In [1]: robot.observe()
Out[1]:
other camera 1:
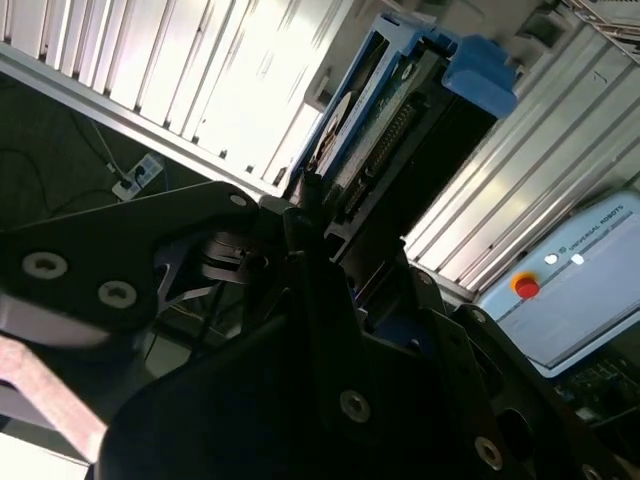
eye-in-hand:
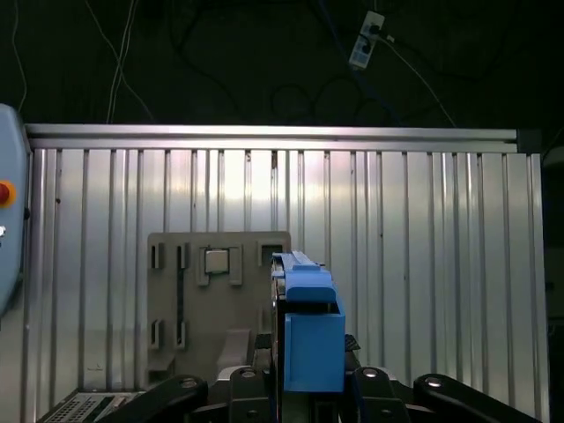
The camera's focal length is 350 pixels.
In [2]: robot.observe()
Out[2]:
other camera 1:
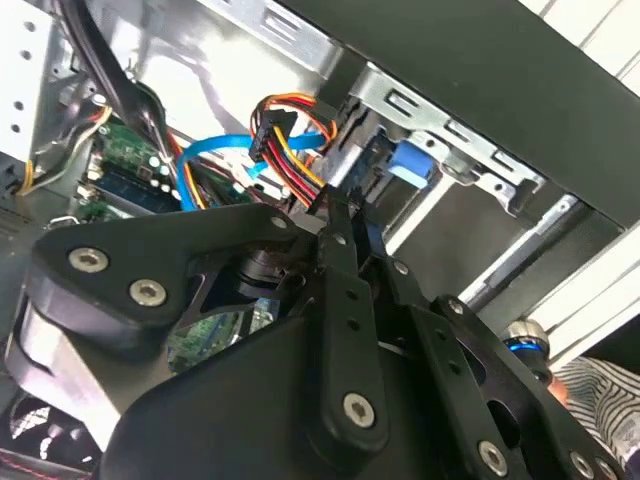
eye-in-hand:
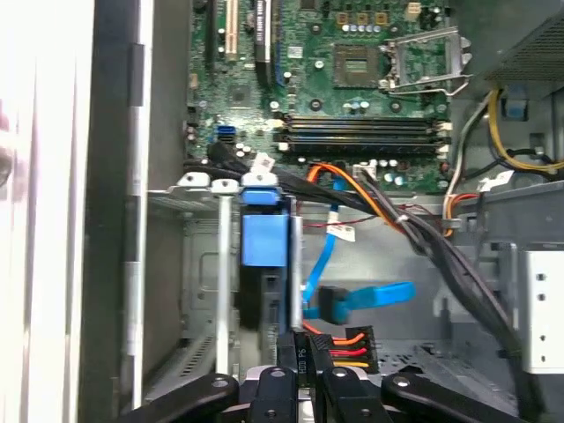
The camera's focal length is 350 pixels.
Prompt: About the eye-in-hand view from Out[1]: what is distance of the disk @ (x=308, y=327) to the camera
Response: Relative to the camera, the disk @ (x=308, y=327) sits at a depth of 4.4 in.

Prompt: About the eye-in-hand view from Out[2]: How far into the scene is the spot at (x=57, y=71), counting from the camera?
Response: The estimated depth of the spot at (x=57, y=71) from the camera is 13.7 in.

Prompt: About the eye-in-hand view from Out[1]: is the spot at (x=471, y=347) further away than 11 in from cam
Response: yes

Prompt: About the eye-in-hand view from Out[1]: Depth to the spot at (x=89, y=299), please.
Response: From the lens, the spot at (x=89, y=299) is about 19.9 in away.

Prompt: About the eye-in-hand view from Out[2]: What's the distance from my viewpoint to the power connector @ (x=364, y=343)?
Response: From the lens, the power connector @ (x=364, y=343) is about 8.4 in away.

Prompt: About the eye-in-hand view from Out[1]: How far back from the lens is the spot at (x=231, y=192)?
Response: In camera coordinates, the spot at (x=231, y=192) has a depth of 20.6 in.

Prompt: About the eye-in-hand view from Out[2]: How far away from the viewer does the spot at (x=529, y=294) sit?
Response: The depth of the spot at (x=529, y=294) is 6.9 in.

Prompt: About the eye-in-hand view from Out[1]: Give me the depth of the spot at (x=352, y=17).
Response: From where the picture was taken, the spot at (x=352, y=17) is about 54.6 in away.

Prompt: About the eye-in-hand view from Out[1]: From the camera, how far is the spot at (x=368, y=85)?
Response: The distance from the camera to the spot at (x=368, y=85) is 54.6 in.

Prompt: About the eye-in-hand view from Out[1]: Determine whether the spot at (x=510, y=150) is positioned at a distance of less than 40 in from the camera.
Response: yes

